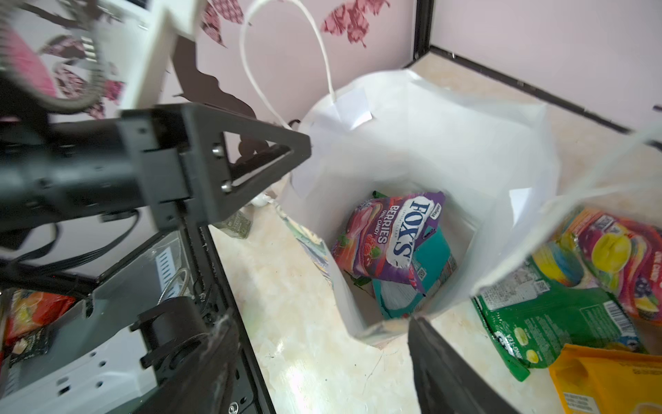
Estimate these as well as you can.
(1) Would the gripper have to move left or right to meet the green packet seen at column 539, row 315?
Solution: right
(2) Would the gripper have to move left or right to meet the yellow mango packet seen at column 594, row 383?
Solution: right
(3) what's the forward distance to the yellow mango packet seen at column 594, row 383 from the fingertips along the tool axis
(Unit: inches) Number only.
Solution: 2.5
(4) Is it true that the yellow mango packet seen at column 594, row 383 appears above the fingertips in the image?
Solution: no
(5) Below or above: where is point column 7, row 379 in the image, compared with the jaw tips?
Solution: below
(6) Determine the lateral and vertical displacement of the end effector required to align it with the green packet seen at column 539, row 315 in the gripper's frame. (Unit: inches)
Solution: 10.7 right, 6.4 down
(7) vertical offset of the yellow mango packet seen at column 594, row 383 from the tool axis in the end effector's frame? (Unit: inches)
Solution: 6.6 down
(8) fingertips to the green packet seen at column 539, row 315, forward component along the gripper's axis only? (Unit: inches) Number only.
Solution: 5.1
